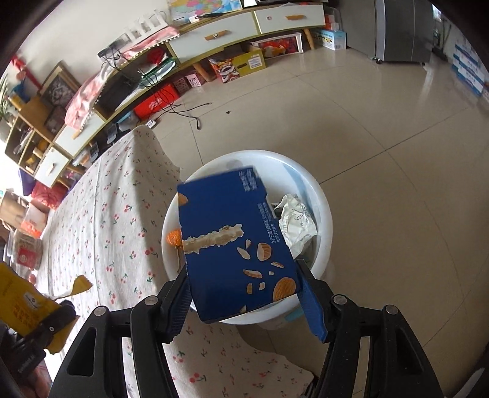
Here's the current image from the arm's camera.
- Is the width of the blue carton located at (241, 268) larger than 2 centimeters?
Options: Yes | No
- Yes
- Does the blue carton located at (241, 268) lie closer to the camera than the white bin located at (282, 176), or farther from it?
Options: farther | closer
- closer
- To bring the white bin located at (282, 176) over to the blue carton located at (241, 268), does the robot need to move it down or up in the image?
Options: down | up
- down
